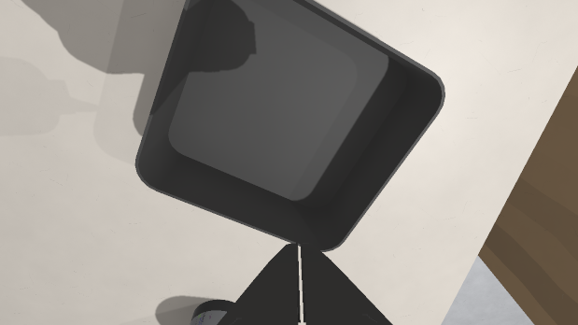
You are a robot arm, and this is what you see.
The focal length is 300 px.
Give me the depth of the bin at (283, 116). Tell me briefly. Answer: Close to 10.2 inches.
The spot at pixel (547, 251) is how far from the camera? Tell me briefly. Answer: Approximately 21.2 inches.
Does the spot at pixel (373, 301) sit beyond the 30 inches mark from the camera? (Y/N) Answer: N
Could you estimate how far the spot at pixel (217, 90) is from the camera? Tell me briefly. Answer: 9.8 inches from the camera.
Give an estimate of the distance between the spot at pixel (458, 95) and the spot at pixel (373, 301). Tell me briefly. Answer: 10.0 inches or so.
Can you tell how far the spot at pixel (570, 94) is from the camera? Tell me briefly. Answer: Depth: 20.9 inches.
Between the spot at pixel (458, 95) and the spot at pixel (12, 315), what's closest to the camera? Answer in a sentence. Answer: The spot at pixel (458, 95) is closer.
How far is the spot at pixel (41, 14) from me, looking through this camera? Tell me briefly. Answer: 8.9 inches.
